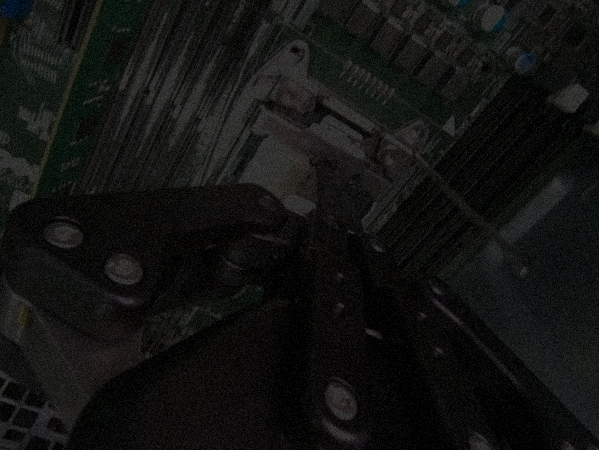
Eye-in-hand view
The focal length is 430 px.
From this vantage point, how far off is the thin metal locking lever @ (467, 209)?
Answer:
About 7.2 inches from the camera.
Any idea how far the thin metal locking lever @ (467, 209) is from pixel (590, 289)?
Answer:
I'd say 2.1 inches.
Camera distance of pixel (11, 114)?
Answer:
It's roughly 6.3 inches from the lens.
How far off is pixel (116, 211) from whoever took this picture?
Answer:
3.2 inches, roughly.
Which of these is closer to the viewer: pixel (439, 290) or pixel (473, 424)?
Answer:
The closer one is pixel (473, 424).
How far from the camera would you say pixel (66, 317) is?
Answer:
Its depth is about 2.6 inches.
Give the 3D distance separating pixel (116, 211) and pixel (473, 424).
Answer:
2.9 inches or so.
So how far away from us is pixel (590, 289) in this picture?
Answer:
Estimated at 5.9 inches.
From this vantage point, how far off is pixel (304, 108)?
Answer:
Roughly 6.2 inches.
